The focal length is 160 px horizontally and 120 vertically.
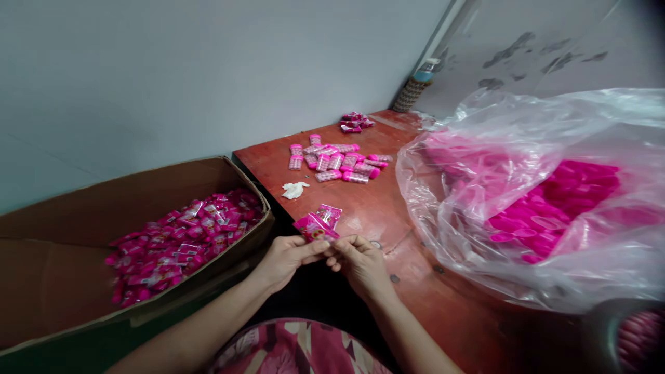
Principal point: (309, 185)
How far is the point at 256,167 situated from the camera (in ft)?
1.59

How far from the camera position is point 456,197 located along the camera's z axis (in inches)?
14.99

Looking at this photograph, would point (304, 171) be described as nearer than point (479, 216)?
No

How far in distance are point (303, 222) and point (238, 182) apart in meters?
0.48

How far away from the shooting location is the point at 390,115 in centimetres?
76.1

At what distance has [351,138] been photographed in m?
0.62

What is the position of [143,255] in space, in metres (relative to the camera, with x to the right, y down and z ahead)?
(-0.557, 0.312, 0.544)

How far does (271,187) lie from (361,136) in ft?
1.46

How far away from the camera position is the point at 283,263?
0.719ft

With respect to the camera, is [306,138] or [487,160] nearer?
[487,160]

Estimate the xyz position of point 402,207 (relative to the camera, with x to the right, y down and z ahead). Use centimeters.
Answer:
(23.3, 7.2, 40.2)

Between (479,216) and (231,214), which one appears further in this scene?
(231,214)

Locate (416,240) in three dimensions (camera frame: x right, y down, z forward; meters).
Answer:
(0.230, 0.155, 0.345)

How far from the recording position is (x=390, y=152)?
56.6 centimetres

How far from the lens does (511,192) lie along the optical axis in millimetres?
322

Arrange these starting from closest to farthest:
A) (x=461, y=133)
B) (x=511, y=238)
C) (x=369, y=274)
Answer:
(x=369, y=274), (x=511, y=238), (x=461, y=133)

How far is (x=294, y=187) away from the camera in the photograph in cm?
41.8

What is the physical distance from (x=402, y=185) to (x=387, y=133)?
359mm

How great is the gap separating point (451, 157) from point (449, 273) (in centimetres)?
40.5

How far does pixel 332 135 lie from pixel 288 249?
55.3 centimetres

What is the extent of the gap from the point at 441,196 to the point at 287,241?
41.6 cm

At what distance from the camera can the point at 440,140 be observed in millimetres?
492

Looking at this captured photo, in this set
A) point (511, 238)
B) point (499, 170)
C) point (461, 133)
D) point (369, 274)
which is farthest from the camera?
point (461, 133)
